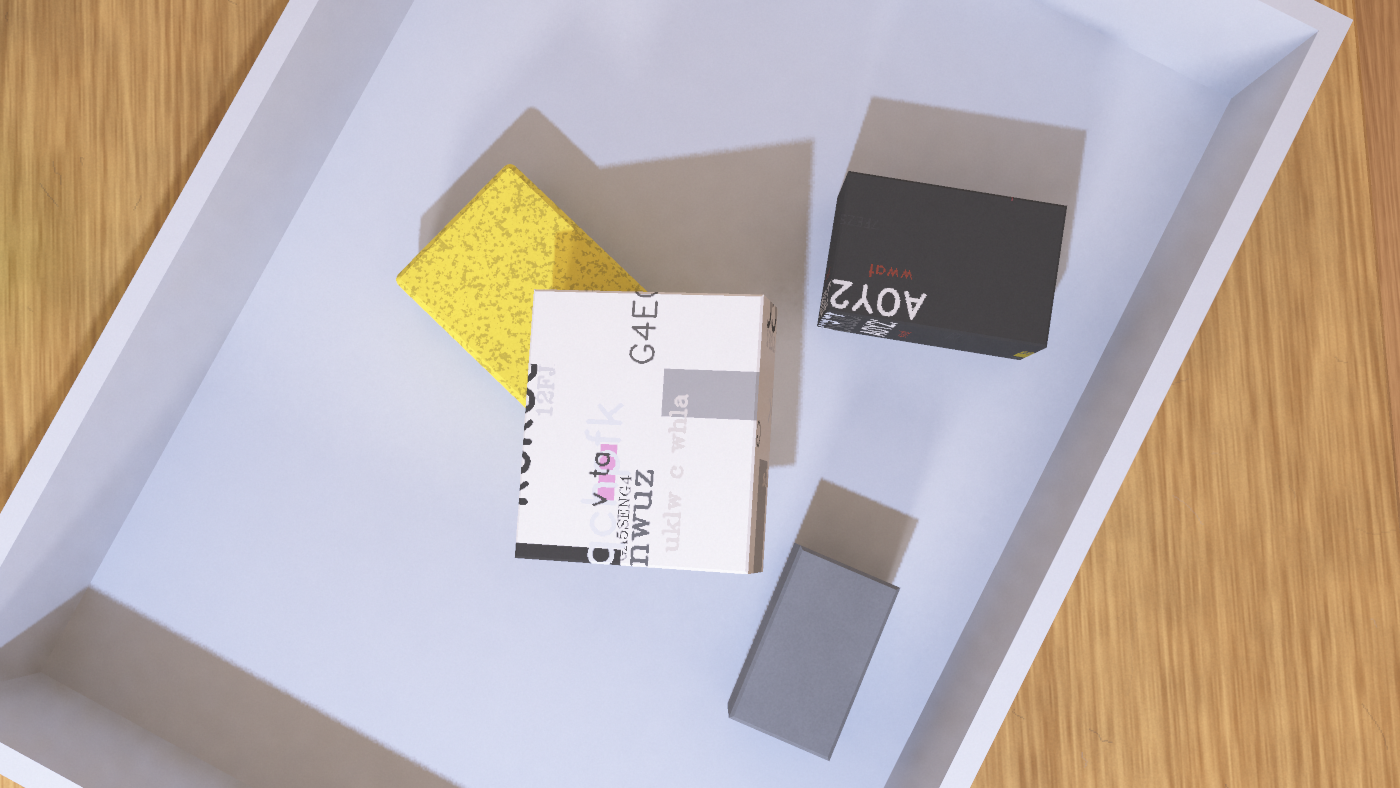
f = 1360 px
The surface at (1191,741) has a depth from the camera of 484 mm.
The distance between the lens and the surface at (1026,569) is 441 mm.
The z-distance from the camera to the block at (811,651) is 450 mm.
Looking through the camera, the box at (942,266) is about 454 mm away.
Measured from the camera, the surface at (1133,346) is 453 mm away.
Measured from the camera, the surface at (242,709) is 483 mm away.
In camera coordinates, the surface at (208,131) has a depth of 504 mm.
